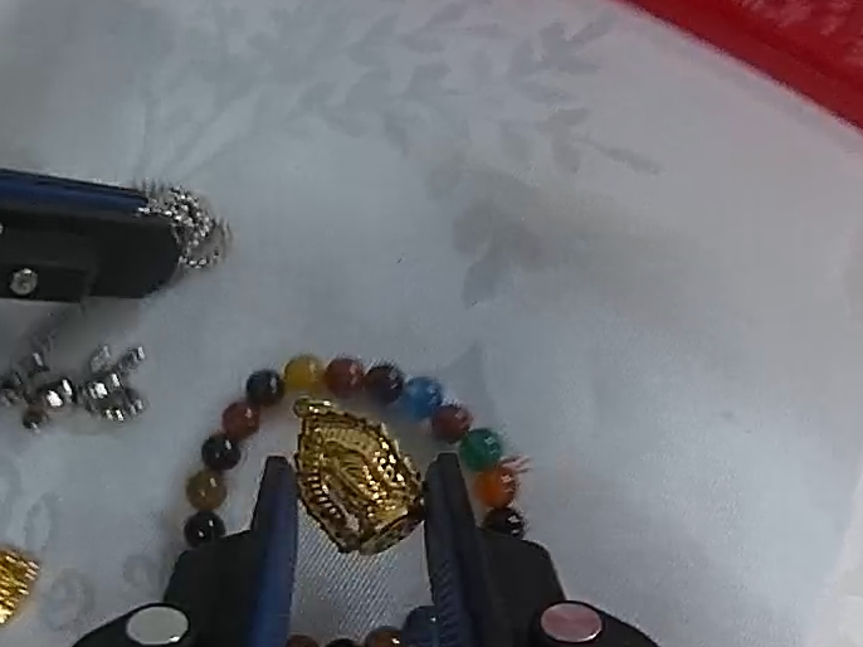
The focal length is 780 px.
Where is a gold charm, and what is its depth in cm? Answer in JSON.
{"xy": [356, 481], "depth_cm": 12.3}
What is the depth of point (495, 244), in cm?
16.9
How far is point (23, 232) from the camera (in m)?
0.132
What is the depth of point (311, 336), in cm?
16.1
